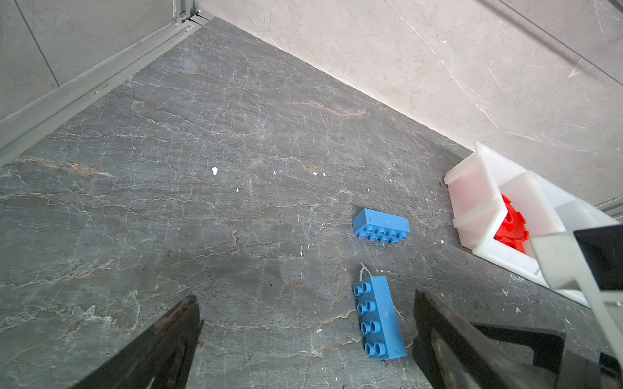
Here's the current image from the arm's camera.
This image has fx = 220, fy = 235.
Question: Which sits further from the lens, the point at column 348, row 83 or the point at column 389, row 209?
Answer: the point at column 348, row 83

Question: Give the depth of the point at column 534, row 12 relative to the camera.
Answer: roughly 0.371 m

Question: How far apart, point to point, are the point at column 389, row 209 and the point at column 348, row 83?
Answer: roughly 0.323 m

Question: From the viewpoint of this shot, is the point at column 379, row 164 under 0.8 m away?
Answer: yes

